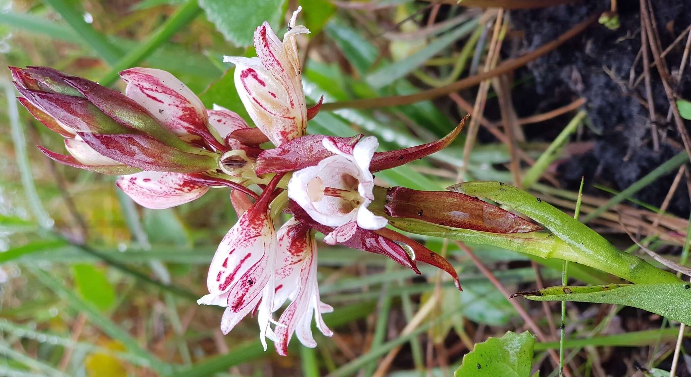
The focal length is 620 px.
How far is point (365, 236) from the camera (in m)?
0.095
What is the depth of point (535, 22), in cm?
14.4
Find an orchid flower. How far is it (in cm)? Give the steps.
Location: (238, 160)
Endpoints: (15, 81), (533, 230)
Size in the image = √((533 - 15)² + (230 - 81)²) = 539 px
True size ≈ 8.4 cm
Depth = focal length × true size / size in the image = 620 × 8.4 / 539 = 9.7 cm
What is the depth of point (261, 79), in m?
0.096
